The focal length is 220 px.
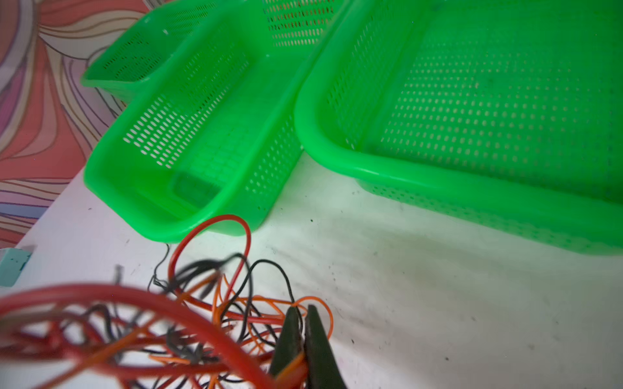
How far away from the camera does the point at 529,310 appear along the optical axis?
14.6 centimetres

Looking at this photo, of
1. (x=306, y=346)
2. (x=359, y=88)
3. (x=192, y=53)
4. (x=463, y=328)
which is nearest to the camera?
(x=306, y=346)

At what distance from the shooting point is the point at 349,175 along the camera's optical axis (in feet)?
0.446

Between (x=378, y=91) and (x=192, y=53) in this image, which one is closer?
(x=378, y=91)

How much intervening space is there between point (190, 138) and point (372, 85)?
0.288m

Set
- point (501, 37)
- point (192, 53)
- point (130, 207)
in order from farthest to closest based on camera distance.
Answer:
point (192, 53)
point (501, 37)
point (130, 207)

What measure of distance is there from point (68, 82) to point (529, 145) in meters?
0.829

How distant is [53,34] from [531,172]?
2.768 ft

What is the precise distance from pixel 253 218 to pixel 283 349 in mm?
166

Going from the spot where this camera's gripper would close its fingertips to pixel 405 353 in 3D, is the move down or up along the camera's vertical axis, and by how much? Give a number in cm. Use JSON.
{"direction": "down", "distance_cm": 5.8}

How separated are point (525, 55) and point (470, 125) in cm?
9.9

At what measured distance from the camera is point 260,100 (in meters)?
0.366

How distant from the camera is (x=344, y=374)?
164 mm

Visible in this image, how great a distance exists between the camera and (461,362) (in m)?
0.145

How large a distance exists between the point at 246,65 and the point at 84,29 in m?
0.434

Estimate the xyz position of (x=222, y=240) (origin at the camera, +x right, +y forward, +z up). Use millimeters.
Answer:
(-93, 265, -54)

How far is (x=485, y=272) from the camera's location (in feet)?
0.532

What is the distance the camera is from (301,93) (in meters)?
0.181

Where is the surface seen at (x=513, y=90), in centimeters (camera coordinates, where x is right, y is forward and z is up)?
(21.2, 21.5, 9.5)

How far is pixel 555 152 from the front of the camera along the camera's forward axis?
17.9 centimetres

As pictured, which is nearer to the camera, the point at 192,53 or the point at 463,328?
the point at 463,328

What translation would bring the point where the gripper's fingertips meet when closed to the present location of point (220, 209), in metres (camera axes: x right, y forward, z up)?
(-0.056, 0.063, 0.040)

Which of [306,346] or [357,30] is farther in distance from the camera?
[357,30]

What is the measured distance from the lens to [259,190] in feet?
0.699

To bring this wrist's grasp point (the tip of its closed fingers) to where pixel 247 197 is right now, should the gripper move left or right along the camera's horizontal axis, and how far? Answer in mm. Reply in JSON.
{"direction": "left", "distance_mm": 46}

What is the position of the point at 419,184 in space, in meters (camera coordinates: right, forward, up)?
(0.063, 0.114, 0.005)

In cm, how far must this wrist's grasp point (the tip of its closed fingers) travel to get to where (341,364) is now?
10.9
